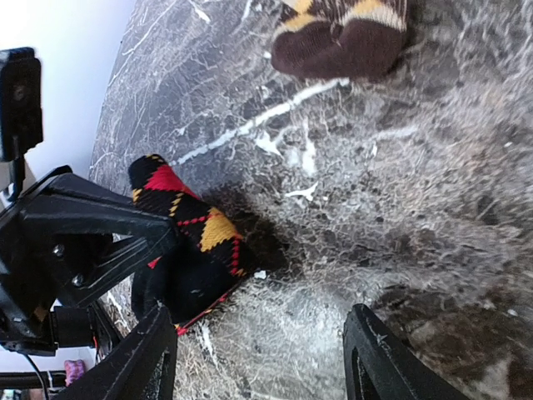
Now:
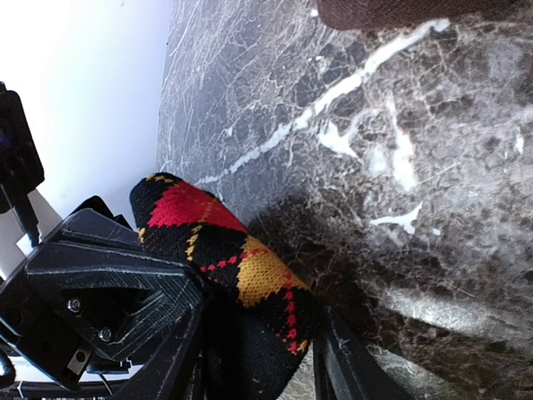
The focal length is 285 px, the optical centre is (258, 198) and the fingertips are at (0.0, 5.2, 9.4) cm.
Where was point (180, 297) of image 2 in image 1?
[158, 243]
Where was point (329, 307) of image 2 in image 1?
[256, 254]
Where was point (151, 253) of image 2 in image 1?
[141, 209]
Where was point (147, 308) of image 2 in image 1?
[121, 257]
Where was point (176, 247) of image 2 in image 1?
[162, 206]
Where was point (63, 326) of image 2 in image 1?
[39, 271]
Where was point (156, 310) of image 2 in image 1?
[133, 255]
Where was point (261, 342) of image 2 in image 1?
[209, 268]
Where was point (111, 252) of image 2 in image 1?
[105, 206]
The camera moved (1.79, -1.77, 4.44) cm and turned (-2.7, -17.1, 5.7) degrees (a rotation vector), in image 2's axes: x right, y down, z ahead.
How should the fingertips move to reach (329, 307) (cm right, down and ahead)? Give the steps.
In image 1: (256, 254)
Lens distortion: too large to triangulate
Estimated depth ~ 8.3 cm
Right of the camera ~ 2.2 cm
Down from the camera ~ 3.4 cm
Offset = (right, down, depth) - fingertips = (2.2, 3.4, 8.3) - (0.0, 5.2, 9.4) = (2.2, -1.8, -1.1) cm
Between the fingers? no
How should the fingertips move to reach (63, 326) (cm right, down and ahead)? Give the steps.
In image 1: (39, 271)
Lens distortion: significant, but it mostly cancels in the depth
With the camera's turn undone = (39, 271) rotated by (2.7, 17.1, -5.7) degrees = (159, 261)
Disparity in x = 159 - 63 = 96 px
Pixels from centre = 159 - 258 = -99 px
Depth = (focal length * move right - pixels from centre * move ahead) / disparity = (285 * 1.79 - (-99) * 4.44) / 96 = (510.15 - (-439.56)) / 96 = 949.71 / 96 = 9.9 cm
Right of the camera ~ -8.8 cm
Down from the camera ~ 5.7 cm
Offset = (right, down, depth) - fingertips = (-8.8, 5.7, 9.9) - (0.0, 5.2, 9.4) = (-8.8, 0.5, 0.5) cm
Between the fingers? no
